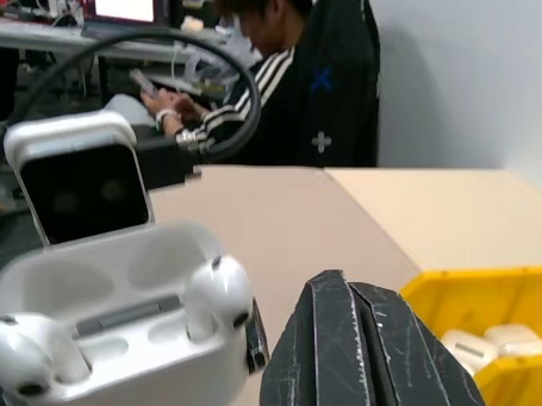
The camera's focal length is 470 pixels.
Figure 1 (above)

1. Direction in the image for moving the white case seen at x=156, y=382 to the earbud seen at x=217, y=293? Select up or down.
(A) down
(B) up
(B)
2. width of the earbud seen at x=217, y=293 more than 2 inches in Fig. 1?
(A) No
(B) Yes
(A)
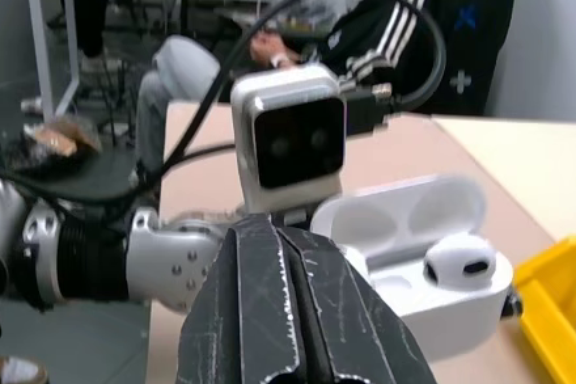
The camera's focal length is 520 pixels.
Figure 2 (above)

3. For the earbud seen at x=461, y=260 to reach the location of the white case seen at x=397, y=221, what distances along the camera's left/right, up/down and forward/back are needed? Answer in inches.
Left: 0.6 inches / up: 0.4 inches / forward: 0.4 inches.
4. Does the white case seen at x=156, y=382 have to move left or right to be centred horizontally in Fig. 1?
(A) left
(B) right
(B)
